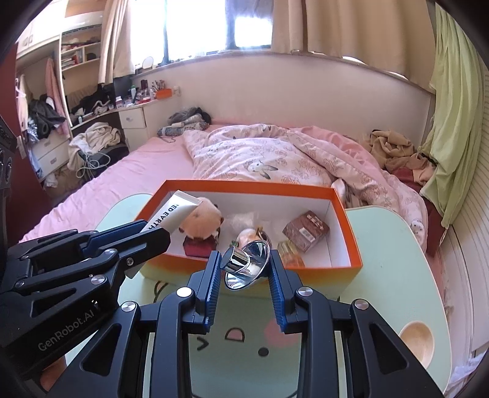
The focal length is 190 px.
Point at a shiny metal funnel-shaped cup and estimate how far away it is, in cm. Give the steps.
Pixel: (243, 265)
Endpoints: (225, 270), (269, 259)
Apparent span = √((269 - 225)² + (270 - 259)²) = 45 px
Actual span ≈ 2.7 cm
Depth = focal length · actual span / apparent span = 190 · 2.7 / 45 = 11.4 cm
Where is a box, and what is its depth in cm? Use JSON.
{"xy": [333, 261], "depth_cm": 20.8}
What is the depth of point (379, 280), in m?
0.19
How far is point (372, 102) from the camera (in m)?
0.81
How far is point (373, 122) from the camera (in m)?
0.89
